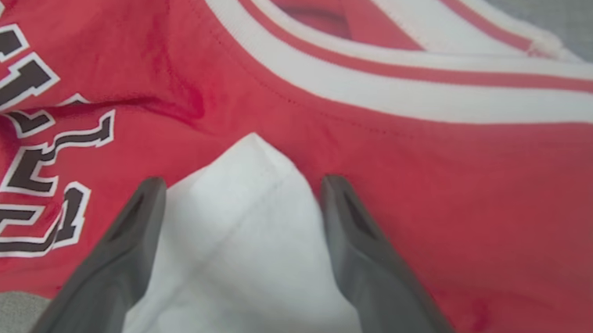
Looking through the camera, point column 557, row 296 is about 0.096 m away.
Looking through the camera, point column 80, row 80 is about 0.120 m away.
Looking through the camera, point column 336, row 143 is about 0.113 m away.
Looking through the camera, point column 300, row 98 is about 0.117 m away.
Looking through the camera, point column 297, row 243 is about 0.100 m away.
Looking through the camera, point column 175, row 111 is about 0.129 m away.
